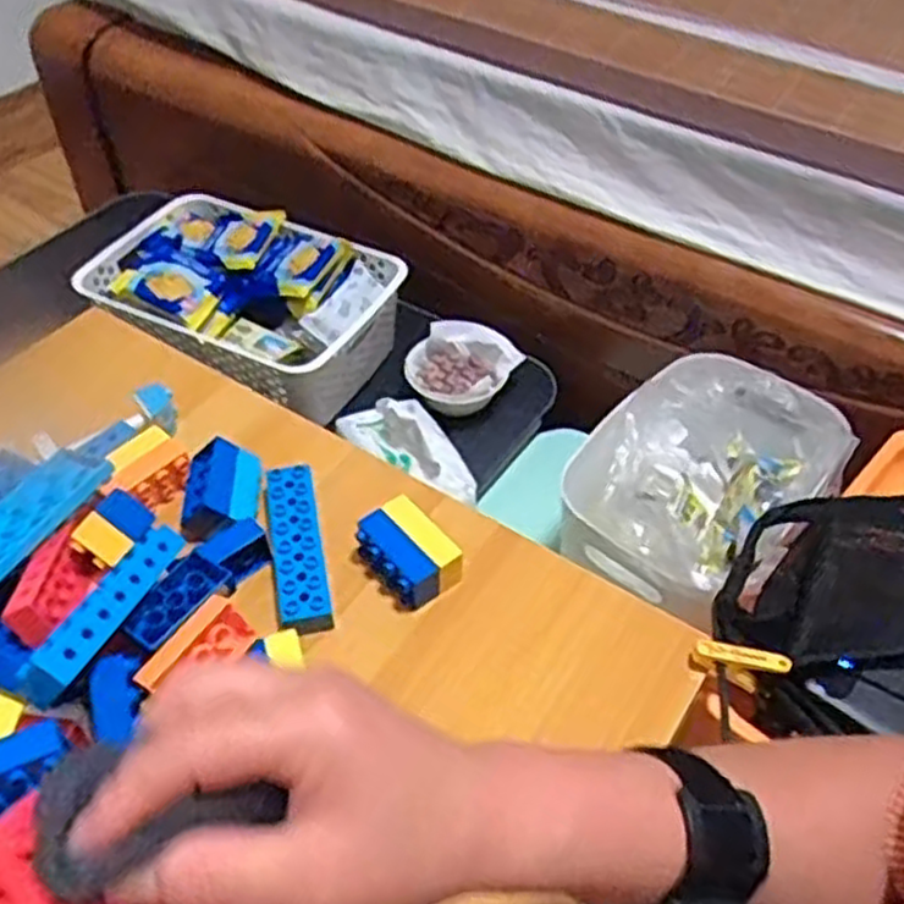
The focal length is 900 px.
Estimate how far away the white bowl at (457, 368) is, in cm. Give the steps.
Endpoints: (492, 328), (428, 407)
Real span ~ 10.8 cm
Apparent span = sqrt((492 - 428)**2 + (407 - 328)**2) = 102 px
Depth = focal length * real span / apparent span = 900 * 10.8 / 102 = 95.3 cm
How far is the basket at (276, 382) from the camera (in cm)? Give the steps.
Endpoints: (134, 226), (385, 360)
Real span ~ 30.6 cm
Apparent span = sqrt((385 - 134)**2 + (360 - 226)**2) = 285 px
Depth = focal length * real span / apparent span = 900 * 30.6 / 285 = 96.6 cm
